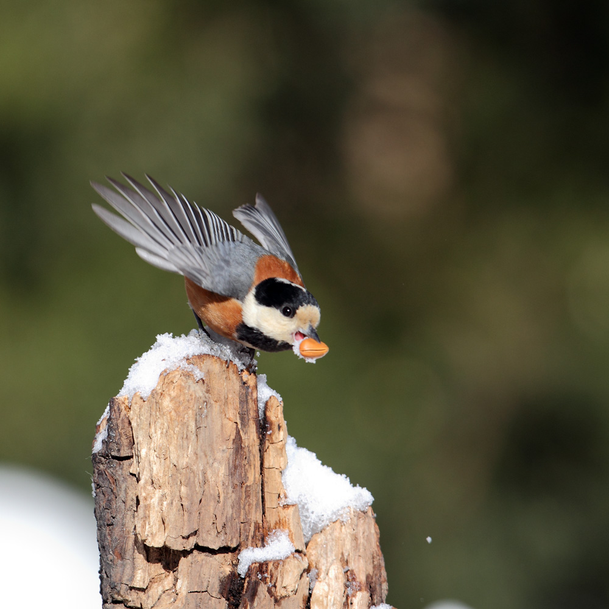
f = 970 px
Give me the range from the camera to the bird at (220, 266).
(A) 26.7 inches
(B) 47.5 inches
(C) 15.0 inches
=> C
